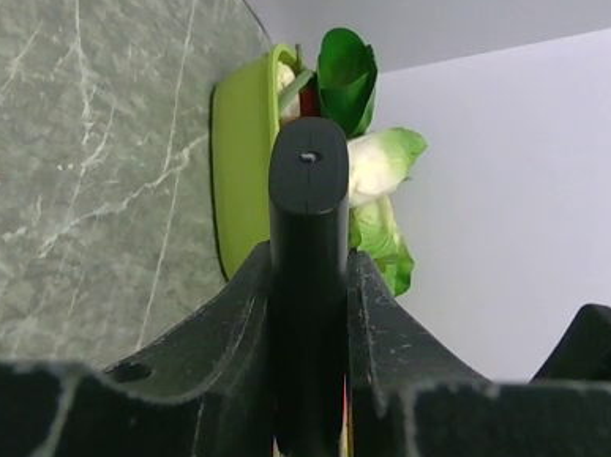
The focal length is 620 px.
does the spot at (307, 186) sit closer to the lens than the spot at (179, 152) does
Yes

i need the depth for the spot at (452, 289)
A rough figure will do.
Approximately 0.86 m

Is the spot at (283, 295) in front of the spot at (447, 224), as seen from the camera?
Yes

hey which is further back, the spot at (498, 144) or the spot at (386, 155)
The spot at (498, 144)

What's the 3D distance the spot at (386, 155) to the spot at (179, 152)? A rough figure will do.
Approximately 0.25 m

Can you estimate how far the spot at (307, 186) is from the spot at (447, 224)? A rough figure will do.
Approximately 0.81 m

